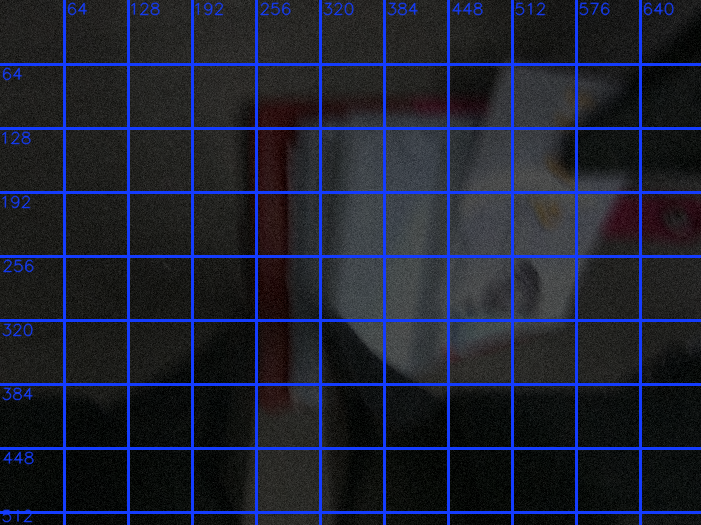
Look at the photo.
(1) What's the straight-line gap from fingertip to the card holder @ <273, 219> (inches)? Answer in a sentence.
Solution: The distance separating the card holder @ <273, 219> from the fingertips is 1.3 inches.
